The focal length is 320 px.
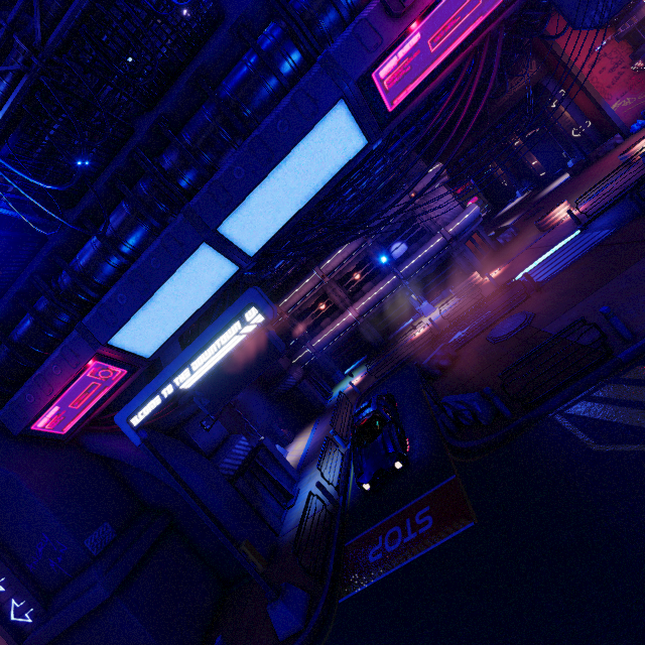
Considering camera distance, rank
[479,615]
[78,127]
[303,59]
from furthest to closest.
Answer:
1. [303,59]
2. [78,127]
3. [479,615]

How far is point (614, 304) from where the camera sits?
1011 cm

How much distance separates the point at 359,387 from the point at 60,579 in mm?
17552

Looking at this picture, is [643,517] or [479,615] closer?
[643,517]

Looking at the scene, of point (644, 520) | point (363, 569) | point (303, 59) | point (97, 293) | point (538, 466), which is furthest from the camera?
point (97, 293)

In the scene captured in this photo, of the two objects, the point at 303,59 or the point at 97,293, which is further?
the point at 97,293

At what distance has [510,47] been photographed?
20453 millimetres

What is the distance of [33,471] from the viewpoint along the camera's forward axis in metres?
10.8

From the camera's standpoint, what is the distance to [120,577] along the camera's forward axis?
33.1ft

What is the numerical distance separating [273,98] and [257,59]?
86 cm

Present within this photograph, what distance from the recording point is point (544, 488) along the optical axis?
6.89m

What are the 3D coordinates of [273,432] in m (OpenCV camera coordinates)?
(-3.71, 8.37, 24.45)

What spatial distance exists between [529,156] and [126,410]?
166 ft

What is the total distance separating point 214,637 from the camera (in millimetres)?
10609

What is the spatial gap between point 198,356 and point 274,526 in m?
9.59

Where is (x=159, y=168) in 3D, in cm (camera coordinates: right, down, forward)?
(-439, -414, 870)

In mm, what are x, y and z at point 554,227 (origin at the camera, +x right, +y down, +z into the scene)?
(15689, -6432, 21781)

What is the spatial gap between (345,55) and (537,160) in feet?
143

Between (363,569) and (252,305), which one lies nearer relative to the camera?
(252,305)

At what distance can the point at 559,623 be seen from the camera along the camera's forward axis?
490 cm

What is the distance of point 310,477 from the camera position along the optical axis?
16031mm

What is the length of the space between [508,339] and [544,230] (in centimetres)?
1427

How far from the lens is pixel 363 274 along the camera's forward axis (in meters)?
28.8
